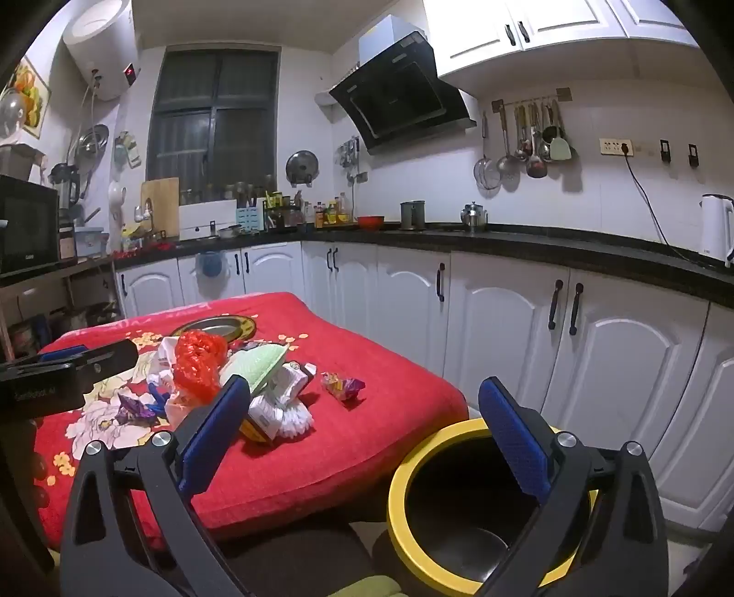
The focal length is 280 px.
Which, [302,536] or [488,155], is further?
[488,155]

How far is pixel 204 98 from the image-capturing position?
1.694 m

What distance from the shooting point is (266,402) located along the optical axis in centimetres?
26.0

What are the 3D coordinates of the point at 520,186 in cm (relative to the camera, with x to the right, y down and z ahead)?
(71.7, -52.7, 107.9)

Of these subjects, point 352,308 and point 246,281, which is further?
point 246,281

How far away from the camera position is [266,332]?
53.9 centimetres

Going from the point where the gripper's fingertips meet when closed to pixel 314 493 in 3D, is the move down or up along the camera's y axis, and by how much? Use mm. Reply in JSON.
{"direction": "down", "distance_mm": 145}

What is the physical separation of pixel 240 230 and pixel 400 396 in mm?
1986

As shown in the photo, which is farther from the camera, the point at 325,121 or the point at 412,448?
the point at 325,121

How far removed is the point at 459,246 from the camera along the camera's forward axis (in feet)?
2.628

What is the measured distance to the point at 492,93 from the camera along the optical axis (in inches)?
39.96

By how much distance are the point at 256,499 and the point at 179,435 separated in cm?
19.2

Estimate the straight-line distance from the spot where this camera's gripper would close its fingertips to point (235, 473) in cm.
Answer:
19.8

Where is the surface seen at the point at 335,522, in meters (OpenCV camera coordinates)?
(-0.033, 0.244, 0.238)

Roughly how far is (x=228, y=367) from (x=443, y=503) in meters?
0.390

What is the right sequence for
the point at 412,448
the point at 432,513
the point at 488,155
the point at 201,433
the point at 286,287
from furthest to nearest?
1. the point at 286,287
2. the point at 488,155
3. the point at 432,513
4. the point at 412,448
5. the point at 201,433

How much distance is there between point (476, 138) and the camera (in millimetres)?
1188

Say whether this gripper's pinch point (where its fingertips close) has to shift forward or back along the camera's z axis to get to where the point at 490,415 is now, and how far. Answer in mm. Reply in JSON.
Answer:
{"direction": "back", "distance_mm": 32}

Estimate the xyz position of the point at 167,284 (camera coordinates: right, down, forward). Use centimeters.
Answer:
(-117.4, -9.9, 137.4)

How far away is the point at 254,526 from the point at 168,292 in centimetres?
163.0

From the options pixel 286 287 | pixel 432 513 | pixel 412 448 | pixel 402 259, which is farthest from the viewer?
pixel 286 287

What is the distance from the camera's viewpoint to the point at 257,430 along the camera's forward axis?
0.239 metres

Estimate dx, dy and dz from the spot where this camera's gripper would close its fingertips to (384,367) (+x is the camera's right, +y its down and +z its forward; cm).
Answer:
(2.9, 6.3, 28.6)

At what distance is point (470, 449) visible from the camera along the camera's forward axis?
34.6cm

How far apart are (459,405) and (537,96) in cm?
133.5

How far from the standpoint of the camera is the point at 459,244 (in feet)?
2.614

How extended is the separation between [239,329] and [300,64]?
2.765m
